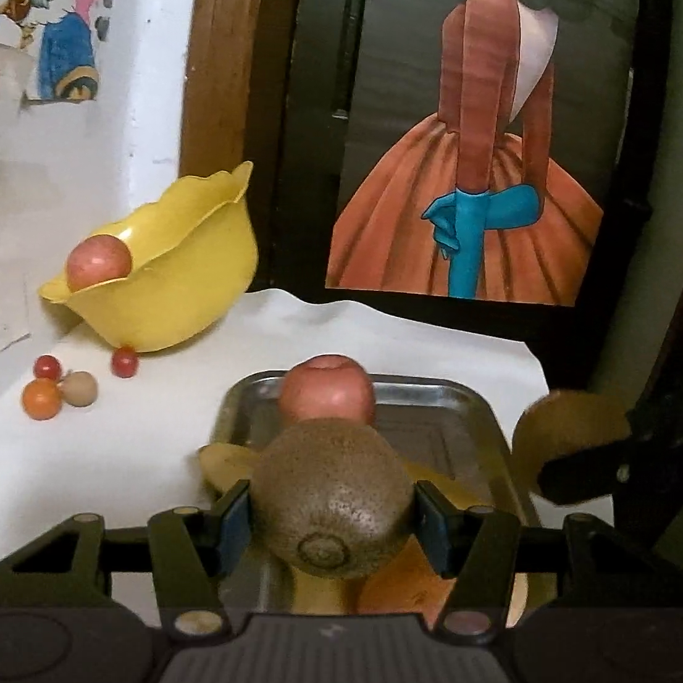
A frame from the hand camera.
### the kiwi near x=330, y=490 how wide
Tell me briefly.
Probably around 0.049 meters.

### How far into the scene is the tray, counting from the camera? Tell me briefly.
Somewhere near 0.344 meters.

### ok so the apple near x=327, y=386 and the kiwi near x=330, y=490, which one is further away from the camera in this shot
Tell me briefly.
Looks like the apple.

